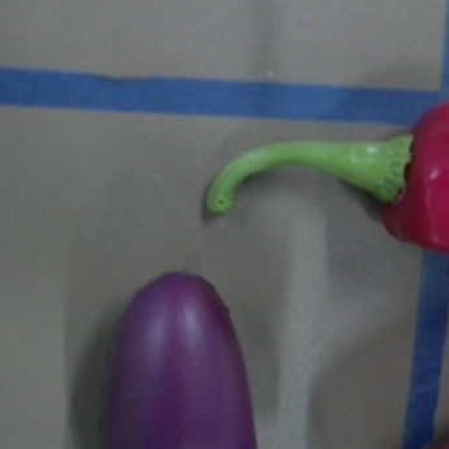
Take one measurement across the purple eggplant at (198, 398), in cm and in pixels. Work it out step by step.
Real size ≈ 3.9 cm
Endpoints: (107, 398), (249, 398)
Size in pixels = 249 - 107 = 142 px
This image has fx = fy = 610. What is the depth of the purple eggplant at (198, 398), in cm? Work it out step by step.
Distance = focal length × real size / size in pixels = 610 × 3.9 / 142 = 16.8 cm
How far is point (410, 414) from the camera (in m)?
0.20
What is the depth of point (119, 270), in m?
0.19
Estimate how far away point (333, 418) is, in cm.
20.0
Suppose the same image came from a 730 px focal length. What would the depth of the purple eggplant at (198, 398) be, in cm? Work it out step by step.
Distance = focal length × real size / size in pixels = 730 × 3.9 / 142 = 20.0 cm
